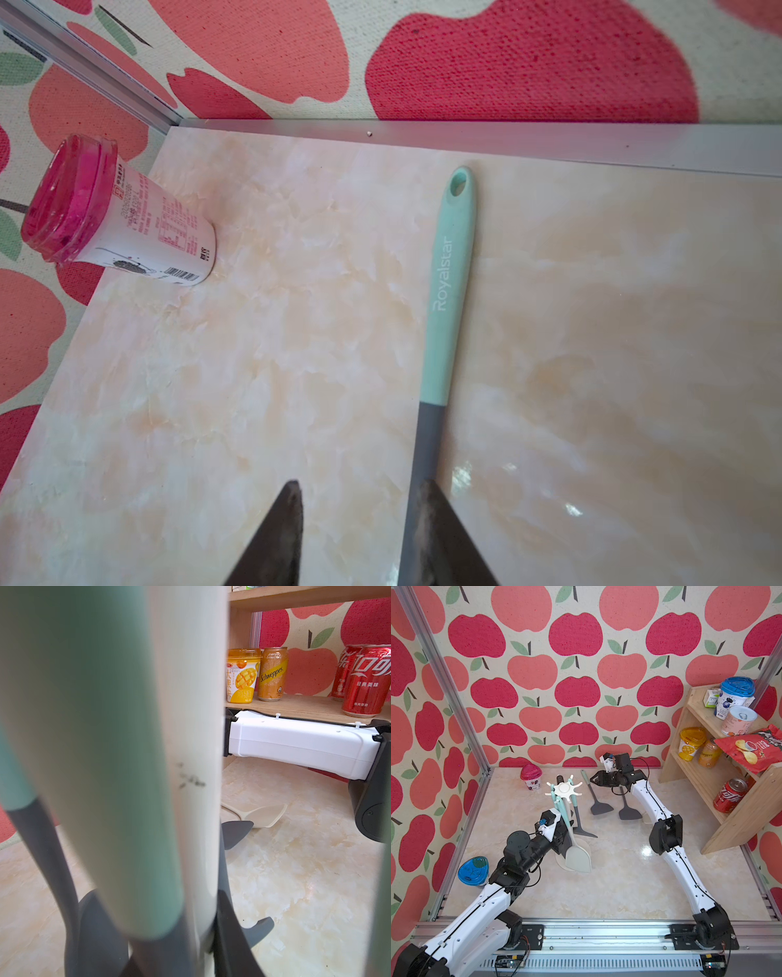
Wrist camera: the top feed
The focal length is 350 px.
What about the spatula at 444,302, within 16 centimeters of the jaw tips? yes
